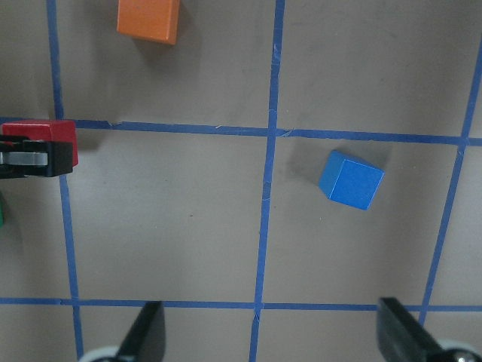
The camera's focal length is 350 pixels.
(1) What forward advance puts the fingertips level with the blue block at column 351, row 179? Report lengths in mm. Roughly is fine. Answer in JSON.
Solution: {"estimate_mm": 227}
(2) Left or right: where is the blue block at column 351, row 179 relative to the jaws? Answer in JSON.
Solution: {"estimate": "right"}
